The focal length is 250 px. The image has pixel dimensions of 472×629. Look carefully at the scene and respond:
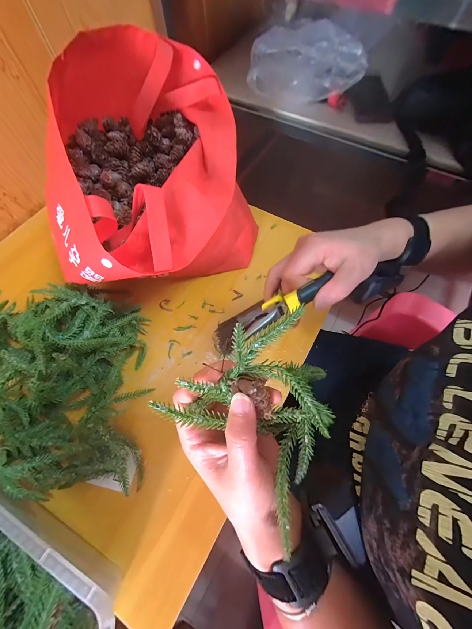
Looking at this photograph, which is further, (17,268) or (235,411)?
(17,268)

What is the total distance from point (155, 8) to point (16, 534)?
86.2cm

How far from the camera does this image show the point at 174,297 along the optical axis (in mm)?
426

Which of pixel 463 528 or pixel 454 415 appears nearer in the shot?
pixel 463 528

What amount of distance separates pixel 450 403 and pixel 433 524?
0.081m

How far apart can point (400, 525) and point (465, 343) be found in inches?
5.58

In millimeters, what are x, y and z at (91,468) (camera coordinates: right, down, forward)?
(-178, 189, 311)

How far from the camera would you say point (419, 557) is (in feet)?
0.500

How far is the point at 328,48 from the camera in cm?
50.0

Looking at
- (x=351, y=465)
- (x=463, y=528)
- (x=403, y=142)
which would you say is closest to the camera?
(x=463, y=528)

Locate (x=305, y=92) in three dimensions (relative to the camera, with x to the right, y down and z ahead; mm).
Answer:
(151, -480, 547)

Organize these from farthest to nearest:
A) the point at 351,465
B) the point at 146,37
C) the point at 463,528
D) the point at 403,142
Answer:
the point at 403,142
the point at 146,37
the point at 351,465
the point at 463,528

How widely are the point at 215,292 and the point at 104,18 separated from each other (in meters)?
0.558

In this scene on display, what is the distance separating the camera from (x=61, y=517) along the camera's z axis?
30.2 centimetres

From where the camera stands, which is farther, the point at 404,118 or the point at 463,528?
the point at 404,118

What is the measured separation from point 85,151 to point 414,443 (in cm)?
56.2

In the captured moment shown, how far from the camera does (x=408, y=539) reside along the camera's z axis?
160mm

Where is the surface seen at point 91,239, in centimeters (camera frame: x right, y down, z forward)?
(-15.1, -7.8, 26.5)

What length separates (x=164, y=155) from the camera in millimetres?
449

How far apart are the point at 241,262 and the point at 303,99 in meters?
0.410

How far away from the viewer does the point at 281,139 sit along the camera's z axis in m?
0.602

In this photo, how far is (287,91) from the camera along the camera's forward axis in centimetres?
55.7

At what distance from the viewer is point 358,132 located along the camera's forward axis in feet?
1.775
